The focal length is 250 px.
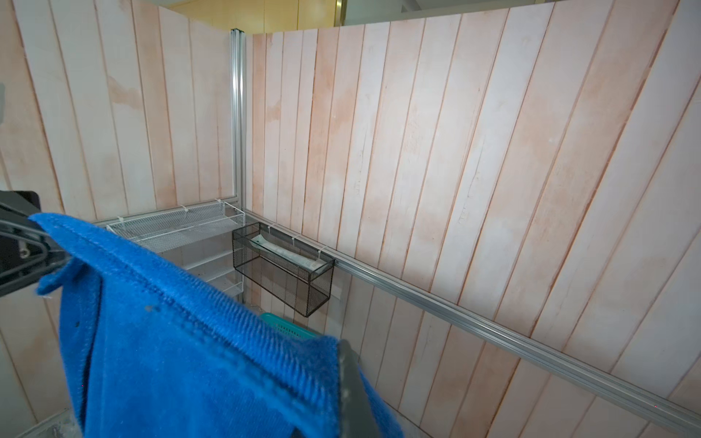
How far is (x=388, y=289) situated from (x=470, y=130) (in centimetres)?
40.0

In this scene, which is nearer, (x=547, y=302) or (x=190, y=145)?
(x=547, y=302)

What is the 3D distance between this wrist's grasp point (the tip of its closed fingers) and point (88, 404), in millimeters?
224

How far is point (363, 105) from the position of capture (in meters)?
0.622

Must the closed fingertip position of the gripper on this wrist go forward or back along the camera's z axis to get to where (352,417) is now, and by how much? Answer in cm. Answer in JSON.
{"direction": "back", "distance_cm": 3.4}

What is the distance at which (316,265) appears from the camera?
0.679 metres

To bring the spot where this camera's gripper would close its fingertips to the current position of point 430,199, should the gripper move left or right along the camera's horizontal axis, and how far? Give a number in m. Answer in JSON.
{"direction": "right", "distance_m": 0.226}

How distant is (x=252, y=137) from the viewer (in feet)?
2.867

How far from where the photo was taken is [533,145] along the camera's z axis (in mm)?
447

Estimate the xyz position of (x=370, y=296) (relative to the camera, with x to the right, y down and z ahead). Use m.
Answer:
(0.105, 0.225, 0.716)

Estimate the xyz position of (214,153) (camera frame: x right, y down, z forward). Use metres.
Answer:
(-0.406, -0.197, 0.837)

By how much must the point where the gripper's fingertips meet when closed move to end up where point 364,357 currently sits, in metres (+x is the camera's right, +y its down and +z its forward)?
(0.094, 0.367, 0.671)

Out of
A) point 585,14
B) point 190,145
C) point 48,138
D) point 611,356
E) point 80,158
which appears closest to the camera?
point 585,14

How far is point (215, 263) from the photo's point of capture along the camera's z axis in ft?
2.654

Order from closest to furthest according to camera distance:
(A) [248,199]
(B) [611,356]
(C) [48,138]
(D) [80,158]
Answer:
1. (B) [611,356]
2. (C) [48,138]
3. (D) [80,158]
4. (A) [248,199]

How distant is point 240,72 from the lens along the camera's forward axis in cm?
80.7

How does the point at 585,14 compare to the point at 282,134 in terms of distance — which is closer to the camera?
the point at 585,14

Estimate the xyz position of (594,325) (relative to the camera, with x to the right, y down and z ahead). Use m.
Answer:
(0.472, 0.188, 0.443)

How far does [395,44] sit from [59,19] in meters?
0.707

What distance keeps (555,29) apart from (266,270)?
2.825 feet

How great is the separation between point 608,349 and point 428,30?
25.96 inches

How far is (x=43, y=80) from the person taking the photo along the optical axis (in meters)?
0.509

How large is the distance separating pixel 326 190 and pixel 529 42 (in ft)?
1.713

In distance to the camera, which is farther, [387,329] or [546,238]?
[387,329]

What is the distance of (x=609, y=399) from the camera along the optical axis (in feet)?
1.402

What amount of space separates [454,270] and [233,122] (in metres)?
0.816

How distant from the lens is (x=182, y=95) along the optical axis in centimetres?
71.9
